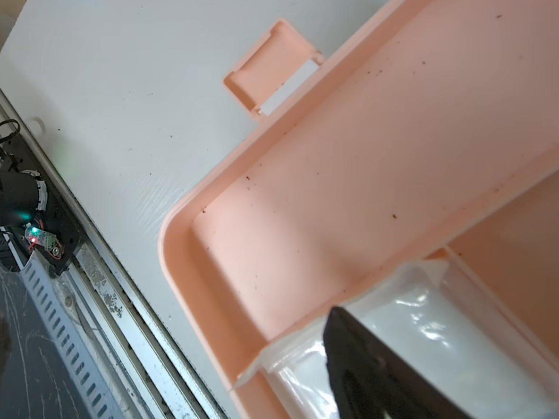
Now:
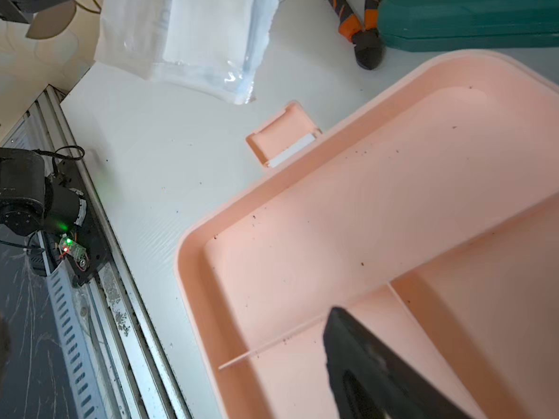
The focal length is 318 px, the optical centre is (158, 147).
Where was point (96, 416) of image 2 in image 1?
[105, 403]
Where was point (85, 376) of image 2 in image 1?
[84, 366]
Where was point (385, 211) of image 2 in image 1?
[416, 145]
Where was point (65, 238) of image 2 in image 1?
[30, 228]
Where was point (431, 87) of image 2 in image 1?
out of view
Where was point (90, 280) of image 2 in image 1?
[69, 267]
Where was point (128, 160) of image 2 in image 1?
[83, 125]
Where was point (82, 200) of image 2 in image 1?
[40, 181]
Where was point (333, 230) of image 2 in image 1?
[350, 179]
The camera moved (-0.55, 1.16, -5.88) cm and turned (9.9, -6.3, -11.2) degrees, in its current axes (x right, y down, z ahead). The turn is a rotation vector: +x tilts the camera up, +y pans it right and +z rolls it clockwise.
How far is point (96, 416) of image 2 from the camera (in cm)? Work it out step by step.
Match in image 1: (105, 403)
Lens distortion: small, but non-square pixels can throw off triangulation
Estimated depth ≈ 35.0 cm
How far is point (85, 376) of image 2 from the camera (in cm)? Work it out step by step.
Match in image 1: (84, 366)
Lens distortion: small, but non-square pixels can throw off triangulation
Estimated depth ≈ 37.5 cm
